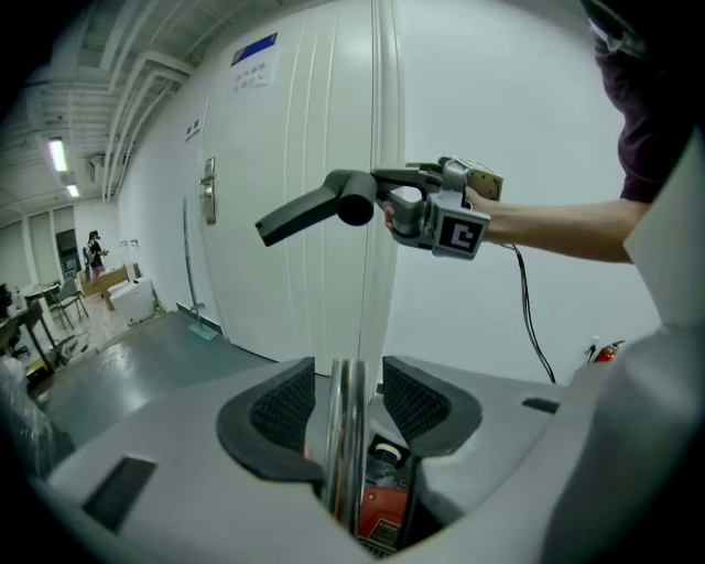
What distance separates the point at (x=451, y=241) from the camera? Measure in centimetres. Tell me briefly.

From where the picture was taken, the point at (x=451, y=241) is about 18.3 cm away.

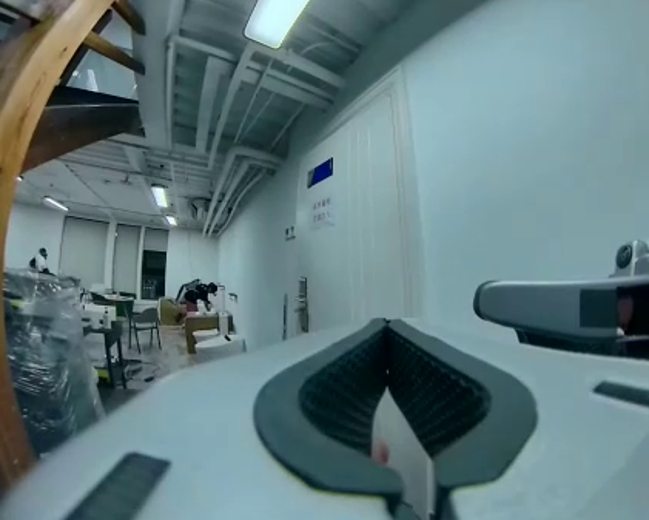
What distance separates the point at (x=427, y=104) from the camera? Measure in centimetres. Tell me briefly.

From where the picture was taken, the point at (x=427, y=104) is about 74.3 cm away.

